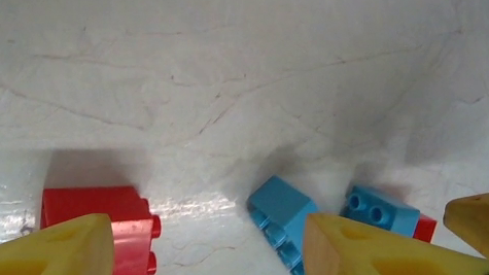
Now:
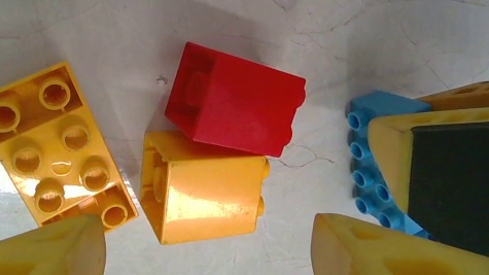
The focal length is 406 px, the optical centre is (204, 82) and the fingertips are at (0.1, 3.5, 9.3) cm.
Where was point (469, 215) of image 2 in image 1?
out of view
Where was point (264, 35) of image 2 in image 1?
[126, 158]
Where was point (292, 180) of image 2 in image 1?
out of view
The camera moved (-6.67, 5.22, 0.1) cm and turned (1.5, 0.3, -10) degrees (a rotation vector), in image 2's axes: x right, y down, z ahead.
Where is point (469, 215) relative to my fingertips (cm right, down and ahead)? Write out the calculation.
Match in image 1: out of view, so can't triangulate
Depth by eye ≈ 13.2 cm
Right of the camera ≈ 8.8 cm
Down from the camera ≈ 4.4 cm
Offset = (right, down, depth) - fingertips = (8.8, 4.4, 13.2) - (0.1, 3.5, 9.3) = (8.7, 0.9, 3.9) cm
Between the fingers? no
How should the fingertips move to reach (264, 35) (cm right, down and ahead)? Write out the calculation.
Match in image 1: (126, 158)
Lens distortion: small
Corrected for the turn = (126, 158) rotated by (-1.5, -0.3, 10) degrees = (110, 154)
Disparity in x = 110 - 264 = -154 px
Pixels from centre = 110 - 204 = -94 px
Depth = (focal length · move right - pixels from centre · move ahead) / disparity = (406 · (-6.67) - (-94) · 0.1) / (-154) = (-2708.02 - (-9.4)) / (-154) = -2698.62 / (-154) = 17.5 cm
Right of the camera = (x - centre x) · depth / focal length = (264 - 204) · 17.5 / 406 = 2.6 cm
Down from the camera = (y - centre y) · depth / focal length = (35 - 82) · 17.5 / 406 = -2.0 cm
Offset = (right, down, depth) - fingertips = (2.6, -2.0, 17.5) - (0.1, 3.5, 9.3) = (2.5, -5.5, 8.2) cm
Between the fingers? no
